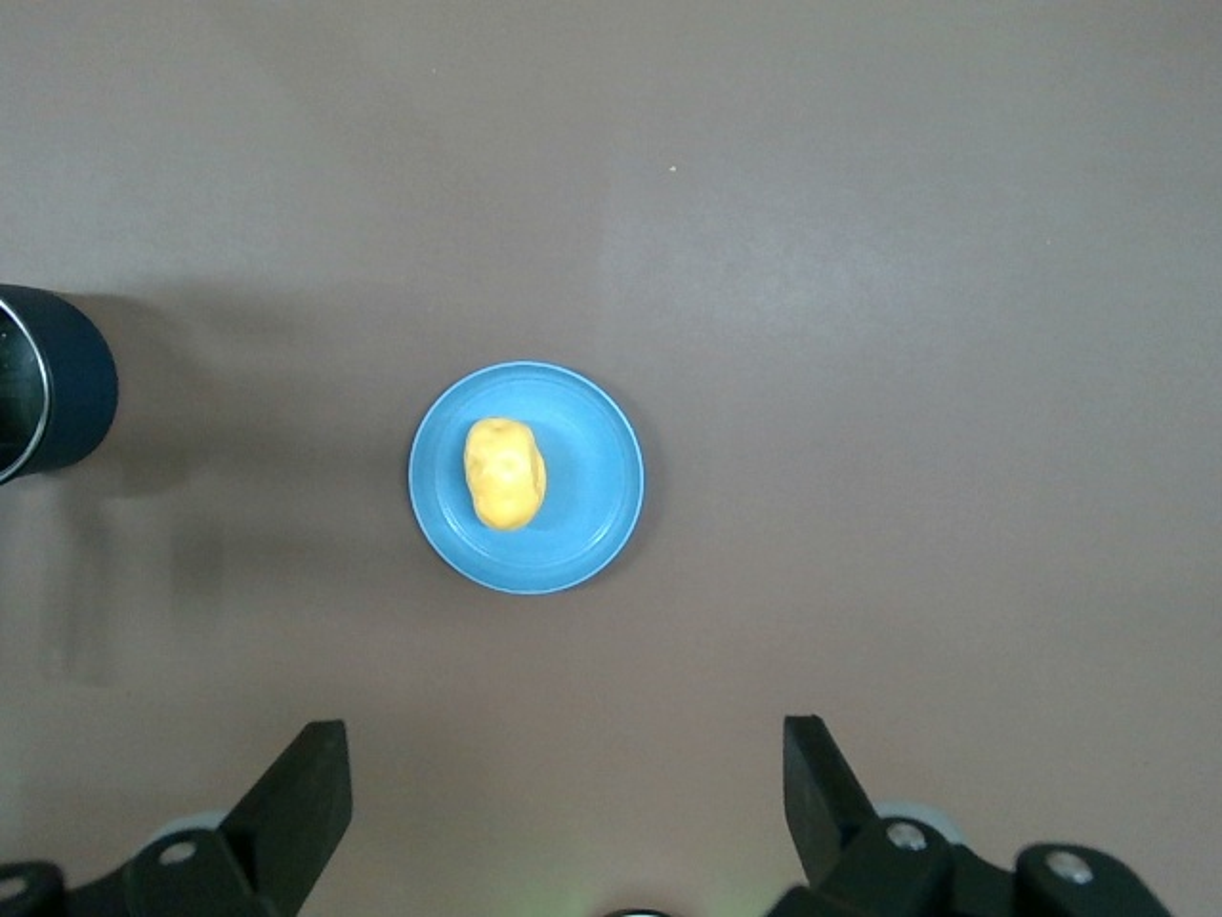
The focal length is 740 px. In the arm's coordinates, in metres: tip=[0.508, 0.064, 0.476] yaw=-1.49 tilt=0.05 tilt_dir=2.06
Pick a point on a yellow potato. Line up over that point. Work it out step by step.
Yellow potato: pixel (503, 459)
Where the gripper would land: (624, 456)
Error right in the picture ≈ -0.094 m
Error up in the picture ≈ 0.005 m
Picture right, in the arm's axes = (cos(yaw), sin(yaw)) = (cos(-1.49), sin(-1.49)) = (0.081, -0.997)
Picture up, in the arm's axes = (-sin(yaw), cos(yaw)) = (0.997, 0.081)
Move = error right × picture right + error up × picture up = -0.094 × (0.081, -0.997) + 0.005 × (0.997, 0.081) = (-0.003, 0.094) m
Goal = tip + move = (0.508, 0.064) + (-0.003, 0.094) = (0.505, 0.158) m
Length of the move = √((-0.003)² + 0.094²) = 0.094 m
Lined up already (within 0.02 m)? 0.094 ≥ 0.02, so no
